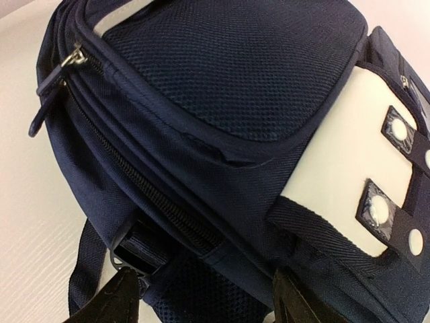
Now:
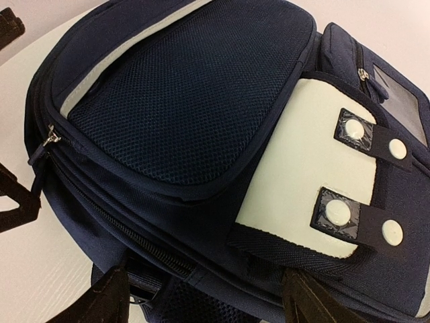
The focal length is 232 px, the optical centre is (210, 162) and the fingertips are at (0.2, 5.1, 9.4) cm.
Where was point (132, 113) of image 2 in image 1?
[188, 47]
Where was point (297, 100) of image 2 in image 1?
[352, 85]
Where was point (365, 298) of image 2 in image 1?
[386, 300]
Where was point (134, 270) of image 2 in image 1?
[141, 236]
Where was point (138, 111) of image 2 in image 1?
[196, 46]
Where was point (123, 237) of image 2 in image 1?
[136, 193]
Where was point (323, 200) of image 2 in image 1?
[370, 193]
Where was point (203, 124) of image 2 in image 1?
[269, 79]
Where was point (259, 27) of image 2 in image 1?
[315, 8]
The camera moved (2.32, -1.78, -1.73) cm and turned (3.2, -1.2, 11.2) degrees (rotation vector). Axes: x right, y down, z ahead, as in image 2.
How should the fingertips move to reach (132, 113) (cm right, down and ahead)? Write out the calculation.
Match in image 1: (188, 47)
Lens distortion: too large to triangulate
Depth by eye ≈ 11.1 cm
Right of the camera ≈ -3.9 cm
Down from the camera ≈ -2.4 cm
Offset = (right, down, depth) - fingertips = (-3.9, -2.4, 11.1) - (0.2, 5.1, 9.4) = (-4.1, -7.5, 1.7) cm
Is that point where the fingertips would close? no
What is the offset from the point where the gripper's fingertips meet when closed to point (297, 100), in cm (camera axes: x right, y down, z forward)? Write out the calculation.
Match in image 1: (352, 85)
Lens distortion: too large to triangulate
Depth by eye ≈ 12.9 cm
Right of the camera ≈ 5.3 cm
Down from the camera ≈ -3.7 cm
Offset = (right, down, depth) - fingertips = (5.3, -3.7, 12.9) - (0.2, 5.1, 9.4) = (5.1, -8.8, 3.5) cm
Is that point where the fingertips would close? no
